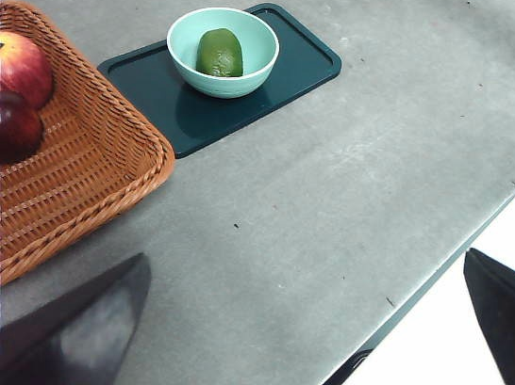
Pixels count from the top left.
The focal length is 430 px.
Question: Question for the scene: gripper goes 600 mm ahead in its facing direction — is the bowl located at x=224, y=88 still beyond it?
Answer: no

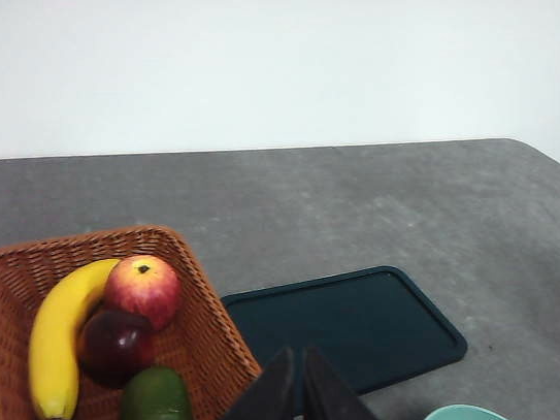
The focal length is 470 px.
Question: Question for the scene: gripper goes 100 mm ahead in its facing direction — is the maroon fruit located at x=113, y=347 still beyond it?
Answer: yes

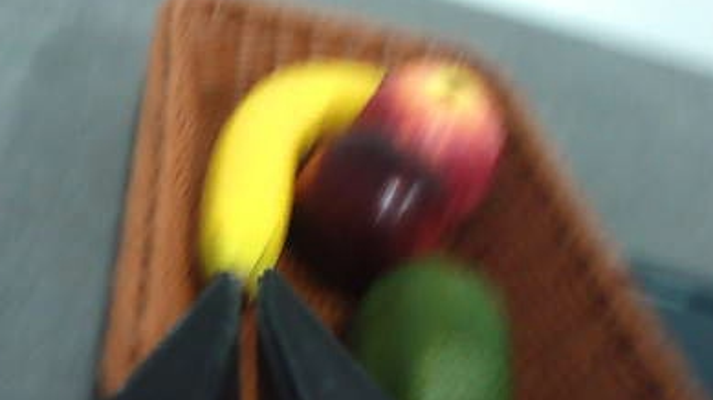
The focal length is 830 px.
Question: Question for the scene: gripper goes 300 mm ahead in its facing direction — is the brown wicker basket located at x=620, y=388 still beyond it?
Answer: no

